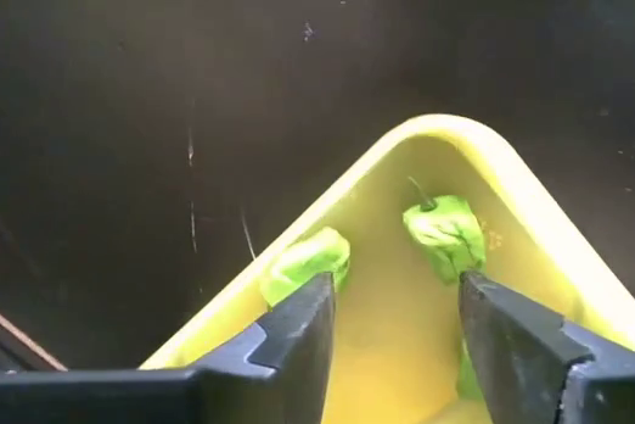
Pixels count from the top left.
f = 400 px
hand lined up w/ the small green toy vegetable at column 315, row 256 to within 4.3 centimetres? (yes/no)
Yes.
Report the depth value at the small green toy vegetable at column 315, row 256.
About 14.3 centimetres.
